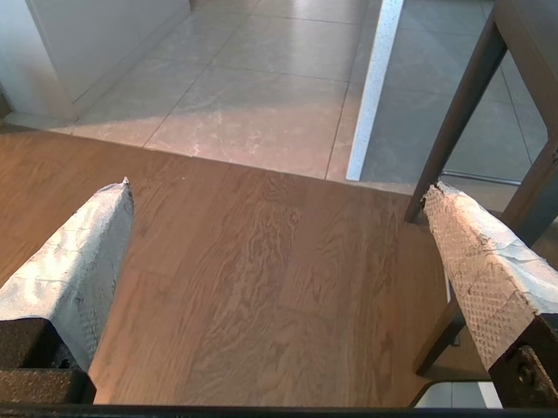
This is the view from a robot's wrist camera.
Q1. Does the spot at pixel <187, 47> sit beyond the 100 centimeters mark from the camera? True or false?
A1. True

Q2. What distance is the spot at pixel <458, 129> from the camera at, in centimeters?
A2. 82.1

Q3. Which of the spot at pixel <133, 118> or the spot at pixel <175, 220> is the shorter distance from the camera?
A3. spot at pixel <175, 220>

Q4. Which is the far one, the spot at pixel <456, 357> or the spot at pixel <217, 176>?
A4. spot at pixel <217, 176>

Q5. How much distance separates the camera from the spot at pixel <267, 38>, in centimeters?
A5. 178.1

